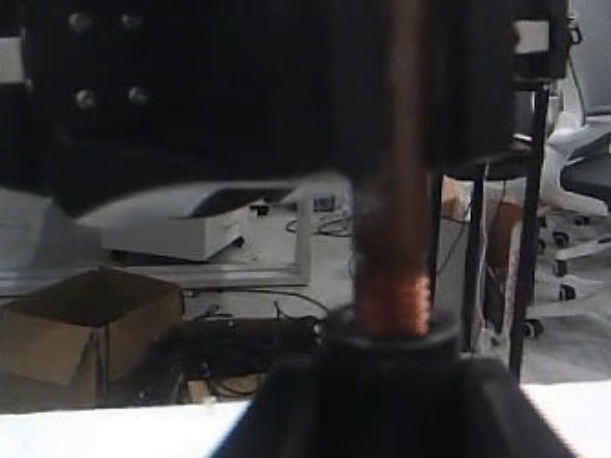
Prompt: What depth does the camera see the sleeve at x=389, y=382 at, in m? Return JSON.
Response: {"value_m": 0.10}

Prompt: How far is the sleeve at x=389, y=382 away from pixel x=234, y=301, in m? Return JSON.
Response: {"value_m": 2.71}

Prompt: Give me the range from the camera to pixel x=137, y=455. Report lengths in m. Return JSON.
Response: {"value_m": 0.62}

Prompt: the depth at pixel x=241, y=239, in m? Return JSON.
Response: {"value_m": 3.33}

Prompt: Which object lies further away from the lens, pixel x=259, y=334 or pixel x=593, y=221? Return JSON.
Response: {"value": "pixel x=593, y=221"}

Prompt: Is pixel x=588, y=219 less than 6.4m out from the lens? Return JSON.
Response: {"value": true}

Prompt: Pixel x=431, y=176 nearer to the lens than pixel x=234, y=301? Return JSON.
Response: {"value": true}

